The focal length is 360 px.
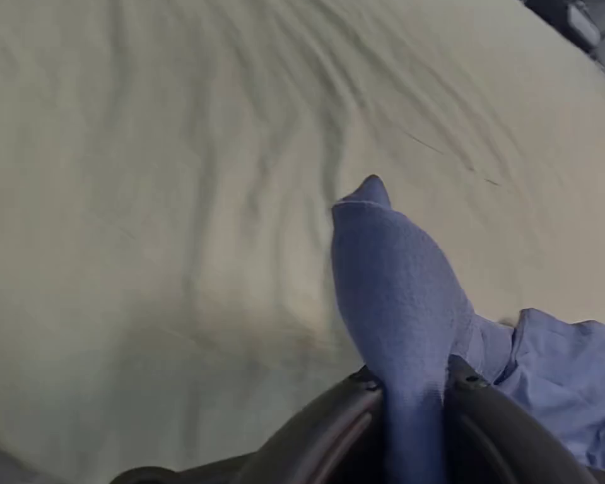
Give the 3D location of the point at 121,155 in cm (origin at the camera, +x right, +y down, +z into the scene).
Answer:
(-13.5, -5.7, 24.1)

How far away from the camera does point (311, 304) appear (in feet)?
0.851

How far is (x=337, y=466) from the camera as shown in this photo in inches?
2.72

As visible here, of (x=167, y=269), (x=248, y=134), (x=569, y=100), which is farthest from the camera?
(x=569, y=100)

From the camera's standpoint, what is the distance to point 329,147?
309 millimetres

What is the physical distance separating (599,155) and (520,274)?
436mm

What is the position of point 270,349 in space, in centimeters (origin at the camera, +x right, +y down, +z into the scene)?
(-2.4, 7.2, 23.9)

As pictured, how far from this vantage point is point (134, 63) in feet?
0.875

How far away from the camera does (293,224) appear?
0.273m

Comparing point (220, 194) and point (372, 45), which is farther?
point (372, 45)

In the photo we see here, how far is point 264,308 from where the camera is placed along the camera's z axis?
9.67 inches

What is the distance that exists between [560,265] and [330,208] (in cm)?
30.4

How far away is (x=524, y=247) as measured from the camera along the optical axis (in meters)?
0.347

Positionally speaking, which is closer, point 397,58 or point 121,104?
point 121,104

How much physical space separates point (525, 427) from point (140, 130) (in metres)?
0.283

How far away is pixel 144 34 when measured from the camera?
10.98 inches

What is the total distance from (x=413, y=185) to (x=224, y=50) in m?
0.222

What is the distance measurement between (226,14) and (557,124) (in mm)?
555

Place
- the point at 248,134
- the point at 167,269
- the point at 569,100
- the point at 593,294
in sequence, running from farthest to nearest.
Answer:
the point at 569,100
the point at 593,294
the point at 248,134
the point at 167,269

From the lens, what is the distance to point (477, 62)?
46.1 centimetres

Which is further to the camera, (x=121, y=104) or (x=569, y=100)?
(x=569, y=100)

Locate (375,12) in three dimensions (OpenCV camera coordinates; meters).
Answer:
(0.079, -0.311, 0.414)
